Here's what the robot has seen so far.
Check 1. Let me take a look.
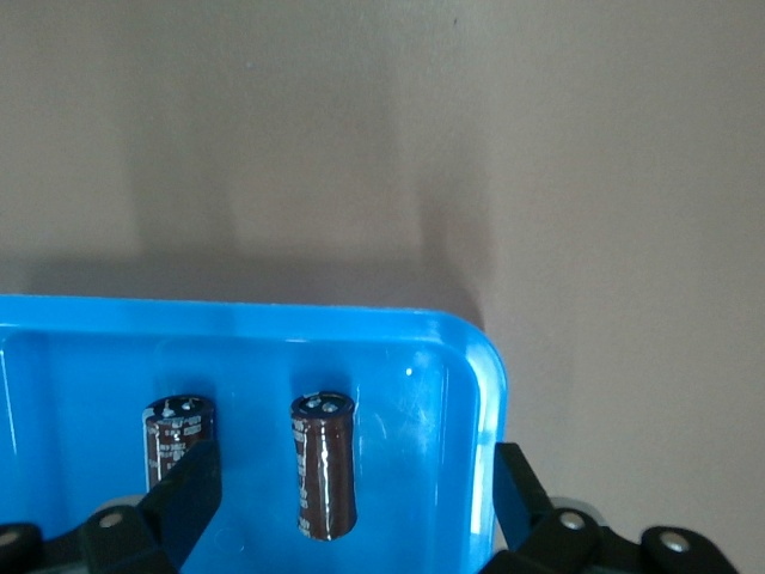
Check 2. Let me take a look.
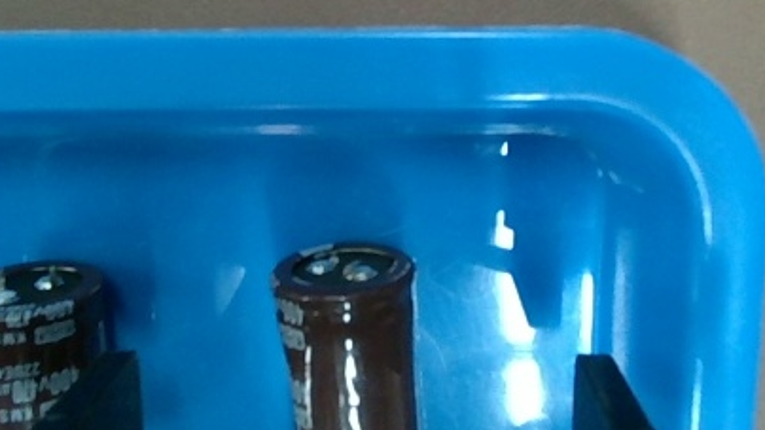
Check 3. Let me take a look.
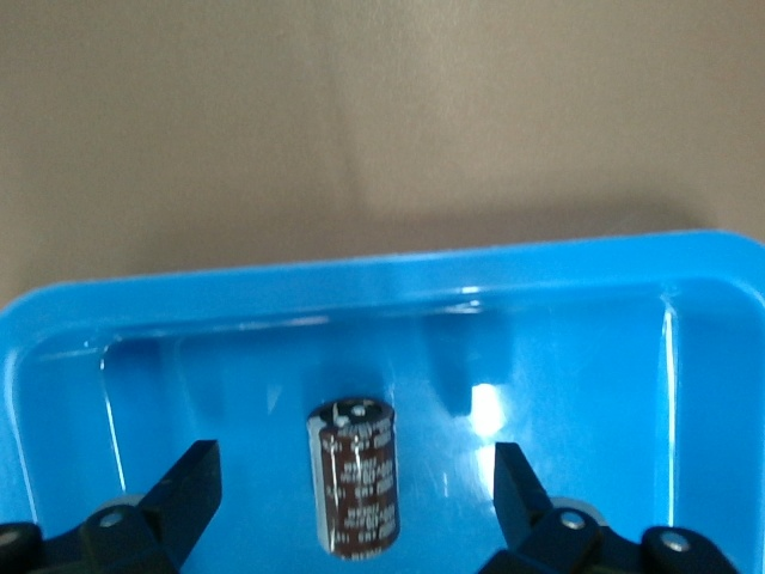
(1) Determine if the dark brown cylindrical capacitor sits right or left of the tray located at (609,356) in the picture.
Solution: left
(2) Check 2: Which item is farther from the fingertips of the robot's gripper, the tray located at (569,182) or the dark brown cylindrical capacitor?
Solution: tray
